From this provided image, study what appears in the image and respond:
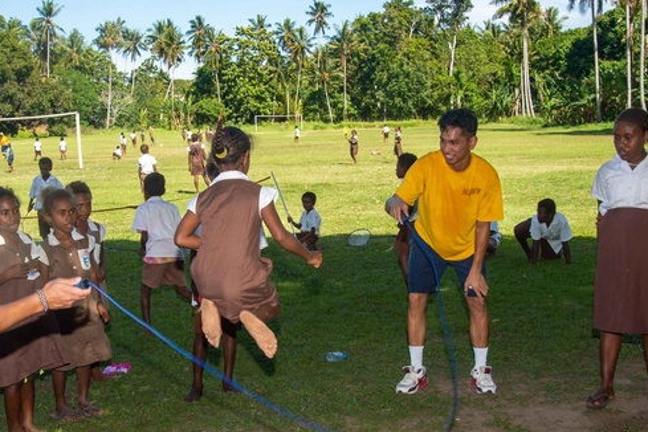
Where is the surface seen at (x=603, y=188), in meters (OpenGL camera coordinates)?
(2.11, 0.19, -6.68)

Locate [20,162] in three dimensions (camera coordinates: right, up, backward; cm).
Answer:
(-1651, 293, -4529)

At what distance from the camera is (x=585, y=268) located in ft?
40.8

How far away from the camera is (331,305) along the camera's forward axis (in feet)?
34.4

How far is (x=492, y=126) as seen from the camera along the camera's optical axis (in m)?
72.3

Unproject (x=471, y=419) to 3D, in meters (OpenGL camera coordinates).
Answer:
(1.11, -1.55, -6.44)

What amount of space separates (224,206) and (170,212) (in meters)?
3.75

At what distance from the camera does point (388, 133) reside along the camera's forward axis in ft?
197

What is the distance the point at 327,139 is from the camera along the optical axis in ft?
195

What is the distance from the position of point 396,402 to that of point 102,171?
104 ft

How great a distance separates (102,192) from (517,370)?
20.8 m

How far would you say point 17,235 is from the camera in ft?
19.6

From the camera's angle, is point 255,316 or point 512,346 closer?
point 255,316

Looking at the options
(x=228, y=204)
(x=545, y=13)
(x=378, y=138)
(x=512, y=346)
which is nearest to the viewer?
(x=228, y=204)

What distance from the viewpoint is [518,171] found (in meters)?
28.3

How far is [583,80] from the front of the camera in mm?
66962

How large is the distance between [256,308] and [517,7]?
7586 centimetres

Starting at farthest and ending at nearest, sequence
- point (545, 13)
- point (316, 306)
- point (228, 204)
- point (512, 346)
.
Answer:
point (545, 13)
point (316, 306)
point (512, 346)
point (228, 204)

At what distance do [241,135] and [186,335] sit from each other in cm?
382

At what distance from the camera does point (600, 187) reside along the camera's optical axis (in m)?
6.71

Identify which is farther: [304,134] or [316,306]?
[304,134]

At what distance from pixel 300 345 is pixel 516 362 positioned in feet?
7.00

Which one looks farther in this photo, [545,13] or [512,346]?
[545,13]
